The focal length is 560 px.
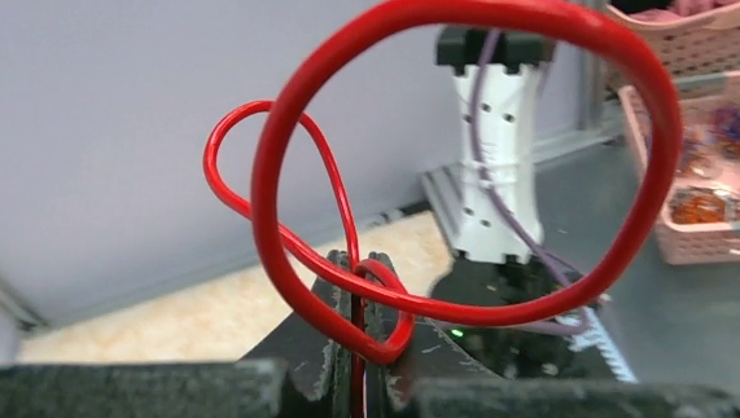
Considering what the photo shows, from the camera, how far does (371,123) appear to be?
2.838 ft

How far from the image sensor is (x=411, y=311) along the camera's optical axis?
0.340 ft

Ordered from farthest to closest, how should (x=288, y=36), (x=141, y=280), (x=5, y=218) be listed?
(x=141, y=280)
(x=5, y=218)
(x=288, y=36)

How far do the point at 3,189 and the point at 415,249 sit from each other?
24.28 inches

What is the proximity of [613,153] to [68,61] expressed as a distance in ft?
2.64

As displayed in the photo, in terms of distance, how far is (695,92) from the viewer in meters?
0.84

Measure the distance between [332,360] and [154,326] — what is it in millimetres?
868

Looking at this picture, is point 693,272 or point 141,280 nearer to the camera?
point 693,272

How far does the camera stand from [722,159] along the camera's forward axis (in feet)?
2.60

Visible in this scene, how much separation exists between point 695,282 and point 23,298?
103.3cm

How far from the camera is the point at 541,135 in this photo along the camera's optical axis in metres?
0.94

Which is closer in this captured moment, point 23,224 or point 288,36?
point 288,36

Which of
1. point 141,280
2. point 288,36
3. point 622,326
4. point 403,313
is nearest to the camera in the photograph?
point 403,313

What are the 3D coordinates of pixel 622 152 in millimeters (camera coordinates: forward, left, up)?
(890, -401, 91)

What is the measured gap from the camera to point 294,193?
0.92 meters

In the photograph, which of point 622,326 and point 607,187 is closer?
point 622,326

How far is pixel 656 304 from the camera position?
693 millimetres

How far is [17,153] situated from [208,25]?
1.098ft

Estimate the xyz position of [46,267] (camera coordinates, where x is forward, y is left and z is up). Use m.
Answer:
(0.916, 0.537, -0.097)

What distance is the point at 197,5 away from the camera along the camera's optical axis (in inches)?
27.31

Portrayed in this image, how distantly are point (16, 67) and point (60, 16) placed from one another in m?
0.10

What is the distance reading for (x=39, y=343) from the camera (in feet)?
2.97

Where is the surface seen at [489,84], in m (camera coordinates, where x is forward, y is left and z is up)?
(0.493, -0.105, 0.110)
